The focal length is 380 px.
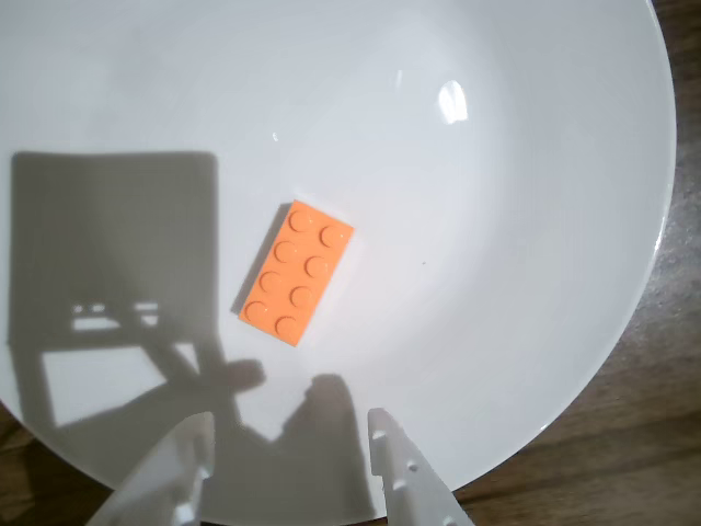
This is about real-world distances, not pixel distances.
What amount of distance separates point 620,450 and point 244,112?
6.17 inches

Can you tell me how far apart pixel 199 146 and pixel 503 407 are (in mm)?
116

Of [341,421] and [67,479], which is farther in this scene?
[67,479]

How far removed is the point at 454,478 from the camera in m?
0.097

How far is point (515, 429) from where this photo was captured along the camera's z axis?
0.097m

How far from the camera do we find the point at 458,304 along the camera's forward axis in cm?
10.9

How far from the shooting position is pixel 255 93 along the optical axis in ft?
0.390

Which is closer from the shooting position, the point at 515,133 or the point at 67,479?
the point at 515,133

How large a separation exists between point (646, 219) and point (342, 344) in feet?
0.277

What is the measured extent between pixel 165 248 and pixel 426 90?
94mm

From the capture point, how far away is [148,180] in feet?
0.390

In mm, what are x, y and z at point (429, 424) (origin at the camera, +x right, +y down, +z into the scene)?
(29, 37, 102)

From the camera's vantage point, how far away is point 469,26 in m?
0.111

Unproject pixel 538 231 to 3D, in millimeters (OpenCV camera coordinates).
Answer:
(61, -15, 106)

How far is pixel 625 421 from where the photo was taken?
0.116 metres

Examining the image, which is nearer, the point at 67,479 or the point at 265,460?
the point at 265,460

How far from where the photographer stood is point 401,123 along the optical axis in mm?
117
